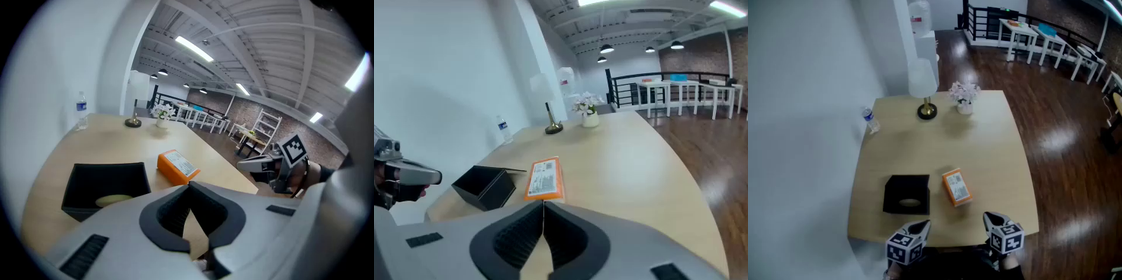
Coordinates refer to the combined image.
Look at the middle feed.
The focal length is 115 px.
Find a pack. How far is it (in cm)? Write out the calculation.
Location: (544, 178)
Opposite edges: (528, 178), (562, 178)
Size in the image = 562 - 528 = 34 px
Real size ~ 9.1 cm
Distance from the camera = focal length * real size / size in the image = 115 * 9.1 / 34 = 30.8 cm
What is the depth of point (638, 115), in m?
0.636
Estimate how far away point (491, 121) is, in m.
0.841
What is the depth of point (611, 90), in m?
3.820
